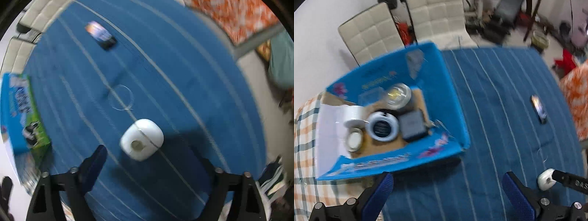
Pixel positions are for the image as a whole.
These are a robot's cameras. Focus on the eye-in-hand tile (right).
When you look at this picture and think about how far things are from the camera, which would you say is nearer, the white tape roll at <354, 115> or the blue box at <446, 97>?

The blue box

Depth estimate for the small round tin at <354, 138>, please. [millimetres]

Roughly 282 mm

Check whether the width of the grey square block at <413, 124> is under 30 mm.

Nope

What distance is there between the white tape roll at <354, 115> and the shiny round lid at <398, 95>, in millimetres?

Roughly 123 mm

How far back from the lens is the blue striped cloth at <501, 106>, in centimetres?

Roughly 30.2 cm

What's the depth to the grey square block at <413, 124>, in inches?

Roughly 10.6 in

